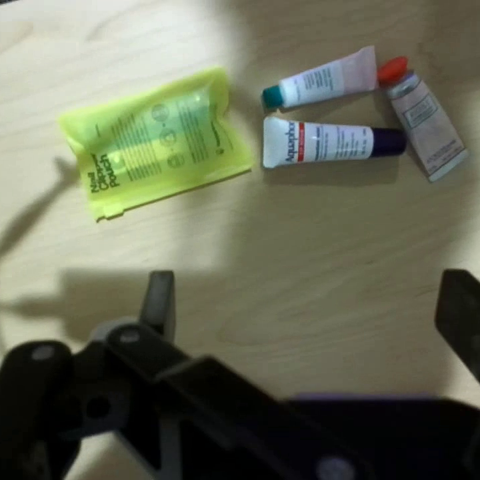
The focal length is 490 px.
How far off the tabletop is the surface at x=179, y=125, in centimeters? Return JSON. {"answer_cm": 1.5}
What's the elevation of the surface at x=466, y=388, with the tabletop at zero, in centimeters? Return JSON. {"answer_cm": 0.0}
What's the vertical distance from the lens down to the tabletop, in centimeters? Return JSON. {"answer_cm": 29.4}
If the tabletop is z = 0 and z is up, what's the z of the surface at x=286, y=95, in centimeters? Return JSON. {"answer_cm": 1.6}
